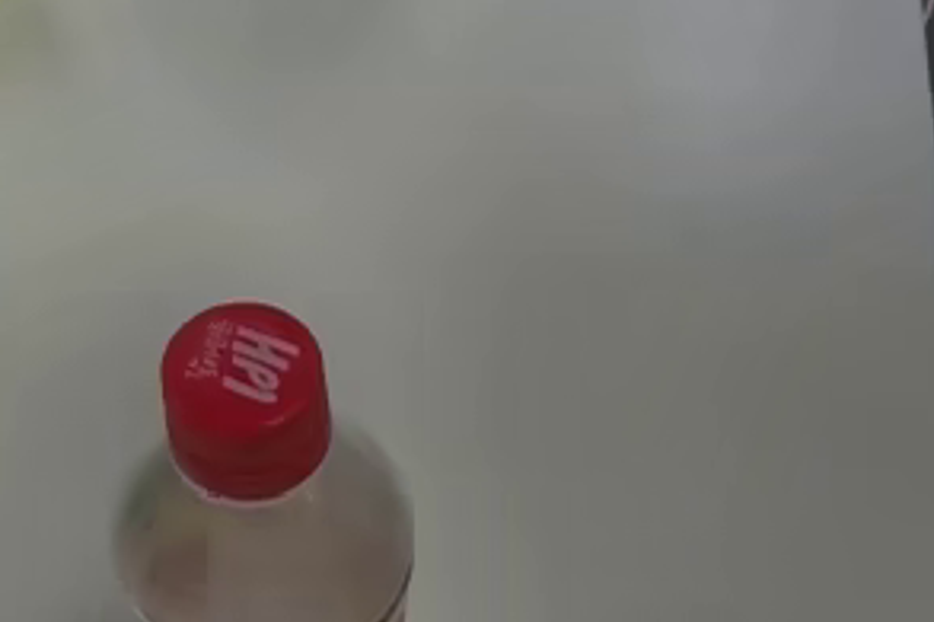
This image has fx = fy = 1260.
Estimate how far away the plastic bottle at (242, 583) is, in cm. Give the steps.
Actual size: about 6.3 cm
Opposite edges: (141, 618), (413, 525)
Size in the image = sqrt((413 - 141)^2 + (618 - 525)^2) = 287 px
Distance = focal length * actual size / size in the image = 1260 * 6.3 / 287 = 27.7 cm
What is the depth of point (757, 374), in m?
0.496
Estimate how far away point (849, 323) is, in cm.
51.0
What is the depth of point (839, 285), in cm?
52.0
